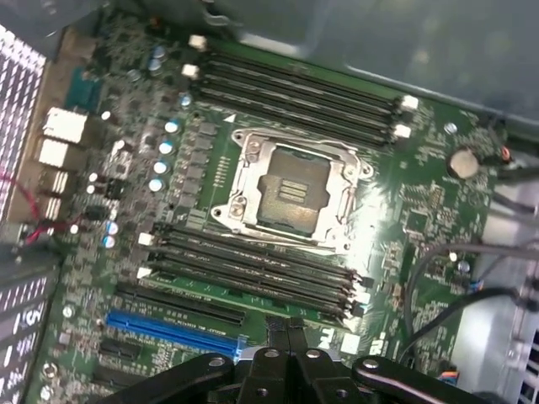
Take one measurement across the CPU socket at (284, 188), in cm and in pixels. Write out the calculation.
Actual span ≈ 8.5 cm
Edges: (234, 180), (354, 201)
Span in the image = √((354 - 234)² + (201 - 180)²) = 122 px
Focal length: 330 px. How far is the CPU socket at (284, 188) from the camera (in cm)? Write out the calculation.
Distance = focal length · actual span / span in the image = 330 · 8.5 / 122 = 23.0 cm
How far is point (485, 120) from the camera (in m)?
0.239
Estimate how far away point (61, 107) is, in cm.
21.1
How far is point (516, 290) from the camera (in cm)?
25.0
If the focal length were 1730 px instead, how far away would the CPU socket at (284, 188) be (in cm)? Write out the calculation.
Distance = focal length · actual span / span in the image = 1730 · 8.5 / 122 = 120.5 cm
